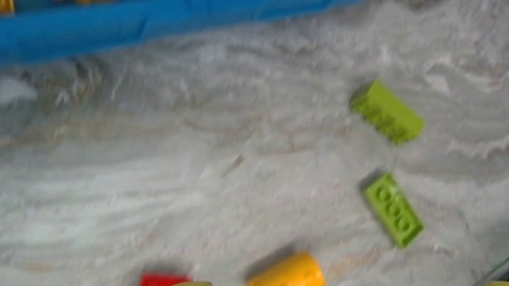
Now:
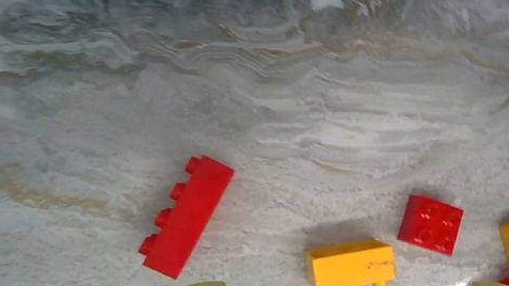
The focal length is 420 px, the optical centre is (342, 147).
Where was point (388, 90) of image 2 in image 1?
[103, 173]
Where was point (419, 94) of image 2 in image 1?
[140, 171]
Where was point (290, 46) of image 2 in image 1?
out of view
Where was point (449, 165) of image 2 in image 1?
[183, 235]
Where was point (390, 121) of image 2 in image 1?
[108, 204]
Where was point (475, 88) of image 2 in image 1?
[202, 154]
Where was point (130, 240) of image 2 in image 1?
out of view
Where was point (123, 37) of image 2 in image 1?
out of view
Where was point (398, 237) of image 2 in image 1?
out of view
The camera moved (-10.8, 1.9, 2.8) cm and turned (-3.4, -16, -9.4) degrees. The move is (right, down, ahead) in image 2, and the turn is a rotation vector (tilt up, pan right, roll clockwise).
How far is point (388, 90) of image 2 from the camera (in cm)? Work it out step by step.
In image 1: (103, 173)
Lens distortion: small
Without the rotation = (103, 173) rotated by (3.4, 16, 9.4) degrees = (241, 120)
Parallax in x = 241 - 388 = -147 px
Pixels from centre = 241 - 342 = -101 px
Depth = (focal length * move right - pixels from centre * move ahead) / parallax = (420 * (-10.8) - (-101) * 2.8) / (-147) = (-4536 - (-282.8)) / (-147) = -4253.2 / (-147) = 28.9 cm
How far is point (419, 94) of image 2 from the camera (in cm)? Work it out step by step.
In image 1: (140, 171)
Lens distortion: small
Without the rotation = (140, 171) rotated by (3.4, 16, 9.4) degrees = (271, 124)
Parallax in x = 271 - 419 = -148 px
Pixels from centre = 271 - 342 = -71 px
Depth = (focal length * move right - pixels from centre * move ahead) / parallax = (420 * (-10.8) - (-71) * 2.8) / (-148) = (-4536 - (-198.8)) / (-148) = -4337.2 / (-148) = 29.3 cm
